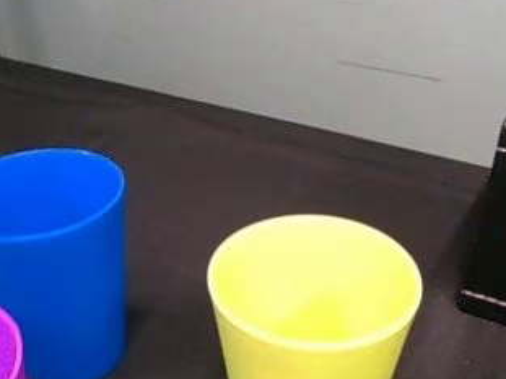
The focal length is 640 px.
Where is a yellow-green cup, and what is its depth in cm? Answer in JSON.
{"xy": [314, 291], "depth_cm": 22.3}
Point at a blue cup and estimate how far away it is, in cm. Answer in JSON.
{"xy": [36, 215], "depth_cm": 26.4}
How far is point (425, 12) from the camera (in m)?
0.632
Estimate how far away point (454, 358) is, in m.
0.277
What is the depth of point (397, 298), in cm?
19.7
